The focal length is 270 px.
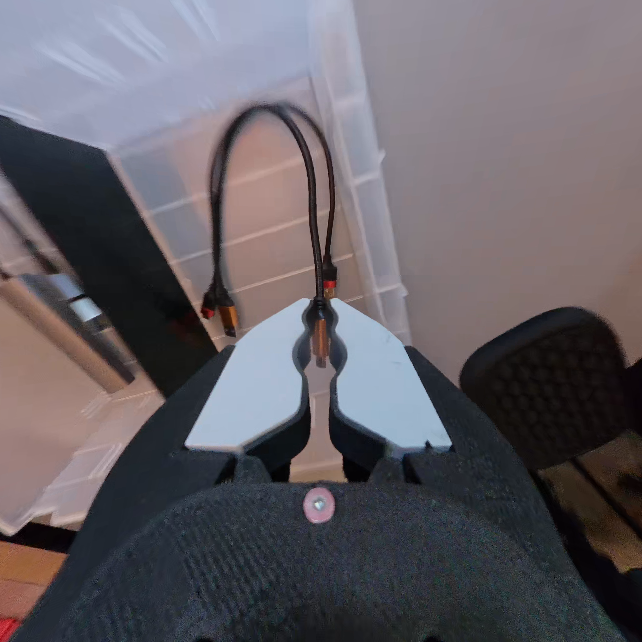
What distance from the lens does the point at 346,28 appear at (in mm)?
109

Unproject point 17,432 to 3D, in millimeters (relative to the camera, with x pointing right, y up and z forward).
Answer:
(-220, -81, 195)

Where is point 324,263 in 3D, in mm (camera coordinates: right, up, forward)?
(3, 42, 198)

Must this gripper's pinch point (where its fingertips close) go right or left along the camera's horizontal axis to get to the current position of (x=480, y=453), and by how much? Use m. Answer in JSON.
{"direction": "right", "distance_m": 0.037}

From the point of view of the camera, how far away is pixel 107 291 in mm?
137

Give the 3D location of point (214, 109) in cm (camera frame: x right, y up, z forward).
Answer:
(-6.4, 12.6, 16.1)

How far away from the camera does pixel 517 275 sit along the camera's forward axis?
21.1 cm

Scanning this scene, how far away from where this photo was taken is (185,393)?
0.077 m

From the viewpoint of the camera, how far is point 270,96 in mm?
158

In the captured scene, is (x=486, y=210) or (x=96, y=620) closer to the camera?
(x=96, y=620)

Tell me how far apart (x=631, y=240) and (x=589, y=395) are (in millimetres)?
134

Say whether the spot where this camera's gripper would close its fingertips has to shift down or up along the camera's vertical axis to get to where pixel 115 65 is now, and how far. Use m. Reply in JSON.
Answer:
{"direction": "up", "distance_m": 0.092}

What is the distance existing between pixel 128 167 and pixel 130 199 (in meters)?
0.020

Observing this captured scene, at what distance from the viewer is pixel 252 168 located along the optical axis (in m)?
0.175

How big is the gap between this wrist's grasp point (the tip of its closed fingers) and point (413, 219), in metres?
0.103

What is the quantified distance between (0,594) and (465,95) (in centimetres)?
67.5

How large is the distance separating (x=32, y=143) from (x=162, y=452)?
0.155 meters

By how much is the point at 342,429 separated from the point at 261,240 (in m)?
0.160

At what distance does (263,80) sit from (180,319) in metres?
0.157

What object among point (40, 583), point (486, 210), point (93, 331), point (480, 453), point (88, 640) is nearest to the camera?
point (88, 640)

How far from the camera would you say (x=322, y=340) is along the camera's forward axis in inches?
5.39

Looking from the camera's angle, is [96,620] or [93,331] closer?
[96,620]

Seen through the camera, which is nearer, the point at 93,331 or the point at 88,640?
the point at 88,640

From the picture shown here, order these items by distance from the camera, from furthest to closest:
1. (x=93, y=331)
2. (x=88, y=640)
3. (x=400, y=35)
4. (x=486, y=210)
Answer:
(x=93, y=331)
(x=486, y=210)
(x=400, y=35)
(x=88, y=640)

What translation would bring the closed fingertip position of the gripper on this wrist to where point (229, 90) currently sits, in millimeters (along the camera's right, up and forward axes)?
(-52, 123, 10)

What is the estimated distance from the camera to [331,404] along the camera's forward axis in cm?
7.5

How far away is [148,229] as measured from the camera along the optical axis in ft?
0.604
